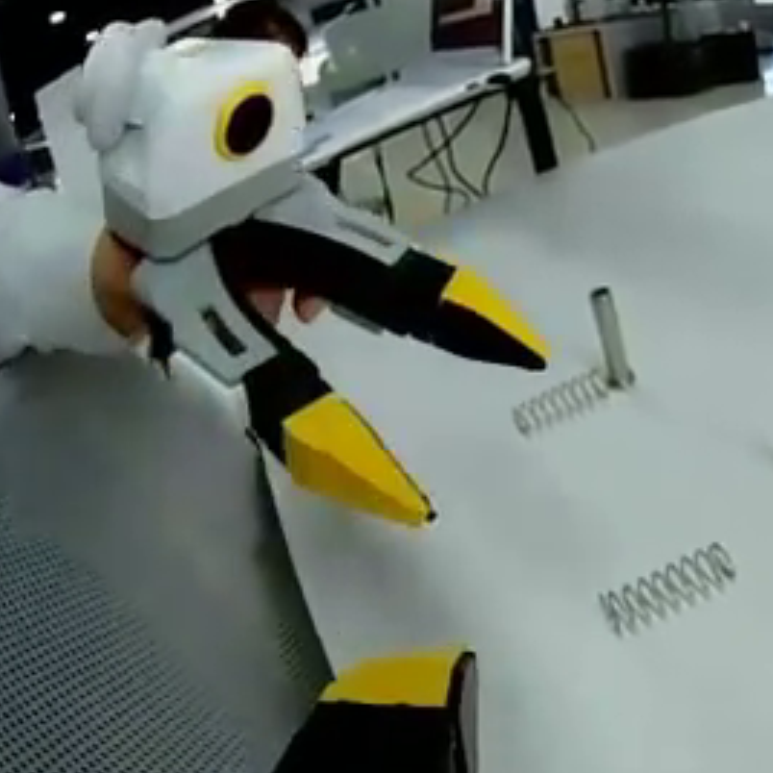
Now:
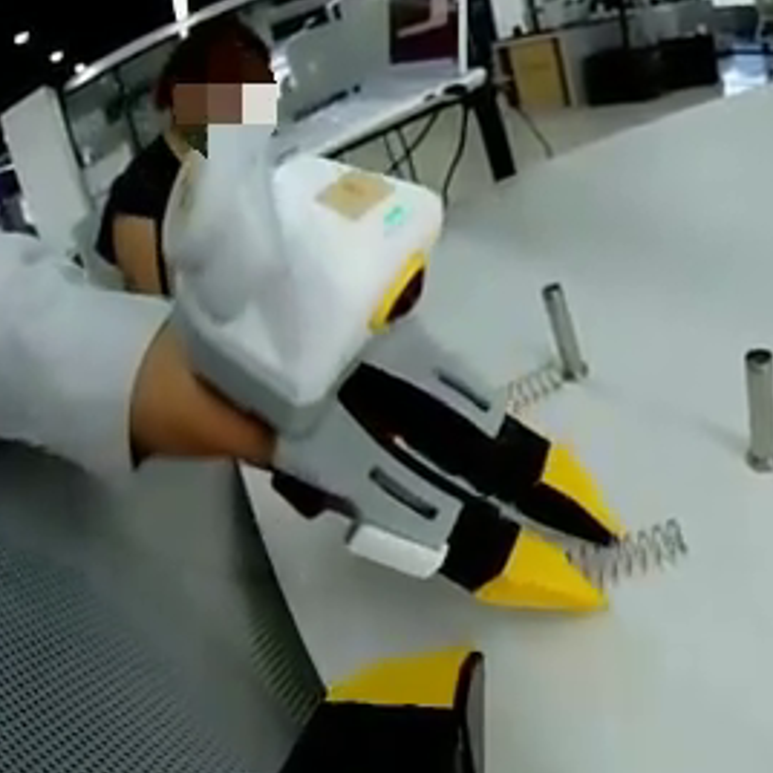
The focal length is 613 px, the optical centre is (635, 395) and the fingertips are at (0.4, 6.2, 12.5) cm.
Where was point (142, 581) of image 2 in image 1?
[158, 583]
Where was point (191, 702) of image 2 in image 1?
[204, 711]
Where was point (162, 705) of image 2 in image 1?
[174, 714]
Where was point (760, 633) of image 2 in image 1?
out of view
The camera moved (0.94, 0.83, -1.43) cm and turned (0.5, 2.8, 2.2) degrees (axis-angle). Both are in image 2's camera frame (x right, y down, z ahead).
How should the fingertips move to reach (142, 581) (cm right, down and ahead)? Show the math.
Match in image 1: (158, 583)
Lens distortion: too large to triangulate
Depth: about 20.6 cm
Right of the camera: about -22.9 cm
Down from the camera: about 8.7 cm
From the fingertips = (right, down, depth) - fingertips = (-22.9, 8.7, 20.6) - (0.4, 6.2, 12.5) = (-23.3, 2.5, 8.1) cm
Between the fingers? no
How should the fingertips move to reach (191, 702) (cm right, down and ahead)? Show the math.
Match in image 1: (204, 711)
Lens distortion: too large to triangulate
Depth: about 17.7 cm
Right of the camera: about -18.1 cm
Down from the camera: about 12.6 cm
From the fingertips = (right, down, depth) - fingertips = (-18.1, 12.6, 17.7) - (0.4, 6.2, 12.5) = (-18.5, 6.4, 5.2) cm
Between the fingers? no
